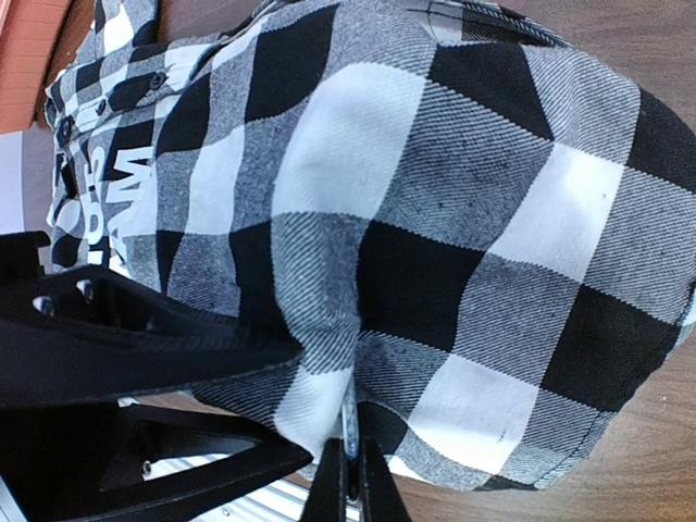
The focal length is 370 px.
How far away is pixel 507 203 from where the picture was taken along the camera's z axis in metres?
0.095

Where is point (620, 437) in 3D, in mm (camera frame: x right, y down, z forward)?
(123, 83, 126)

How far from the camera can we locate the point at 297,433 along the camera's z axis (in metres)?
0.092

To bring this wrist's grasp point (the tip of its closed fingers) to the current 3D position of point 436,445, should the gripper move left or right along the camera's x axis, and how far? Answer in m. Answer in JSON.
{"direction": "right", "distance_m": 0.026}

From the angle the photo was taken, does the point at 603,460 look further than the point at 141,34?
No

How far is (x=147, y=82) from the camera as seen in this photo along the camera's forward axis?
0.609ft

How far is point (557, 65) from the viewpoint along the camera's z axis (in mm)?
84

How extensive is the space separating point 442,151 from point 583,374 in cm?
7.9

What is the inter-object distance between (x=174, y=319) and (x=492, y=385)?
0.096 metres

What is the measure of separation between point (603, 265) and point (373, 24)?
0.095 m

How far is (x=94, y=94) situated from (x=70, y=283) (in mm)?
215

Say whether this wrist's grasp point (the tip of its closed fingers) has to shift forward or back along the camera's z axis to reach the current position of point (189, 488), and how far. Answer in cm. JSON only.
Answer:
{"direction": "back", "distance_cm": 2.0}

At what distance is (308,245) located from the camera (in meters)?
0.088

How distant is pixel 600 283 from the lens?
0.092 meters

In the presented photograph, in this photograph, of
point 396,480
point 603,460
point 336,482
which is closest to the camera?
point 336,482

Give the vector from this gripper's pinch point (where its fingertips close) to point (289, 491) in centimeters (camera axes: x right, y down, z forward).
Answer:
(-4.8, 11.5, 13.9)

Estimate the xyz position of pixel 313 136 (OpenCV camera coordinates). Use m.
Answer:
(-0.010, -0.030, 0.088)

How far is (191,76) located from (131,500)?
0.631 ft

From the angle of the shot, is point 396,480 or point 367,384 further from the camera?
point 396,480

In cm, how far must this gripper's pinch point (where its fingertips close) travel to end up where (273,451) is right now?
2.4

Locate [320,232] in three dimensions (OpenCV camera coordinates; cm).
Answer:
(-0.8, -0.6, 8.9)

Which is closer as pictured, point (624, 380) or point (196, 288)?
point (624, 380)

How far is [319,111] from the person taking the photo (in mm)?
88

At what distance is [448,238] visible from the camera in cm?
10.0

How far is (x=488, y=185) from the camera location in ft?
0.305

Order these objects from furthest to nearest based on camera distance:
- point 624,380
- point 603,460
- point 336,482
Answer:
1. point 603,460
2. point 624,380
3. point 336,482

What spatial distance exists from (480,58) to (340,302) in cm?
7.4
